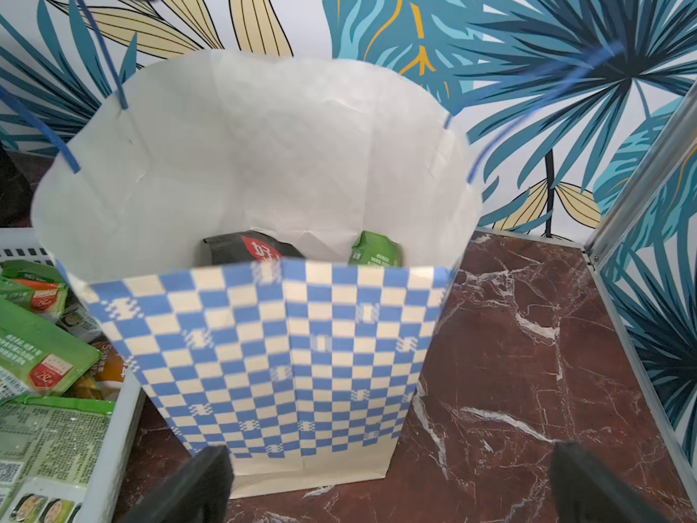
> Tell the distance of the fingers tips to the bag at column 274, row 353. I need it in cm. Return JSON.
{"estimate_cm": 10.7}
